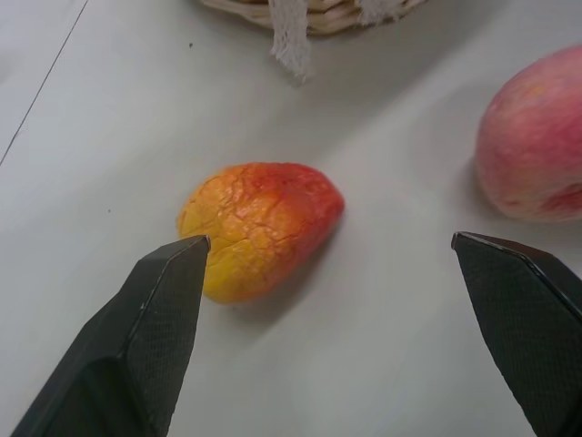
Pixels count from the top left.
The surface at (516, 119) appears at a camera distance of 124 mm.
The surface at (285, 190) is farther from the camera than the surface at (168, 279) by 77 mm.
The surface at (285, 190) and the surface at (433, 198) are 63 mm apart.
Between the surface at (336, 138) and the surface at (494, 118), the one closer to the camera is the surface at (494, 118).
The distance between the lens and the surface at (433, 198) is 153 mm.
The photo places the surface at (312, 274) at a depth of 150 mm.
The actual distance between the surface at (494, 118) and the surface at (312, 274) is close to 93 mm.
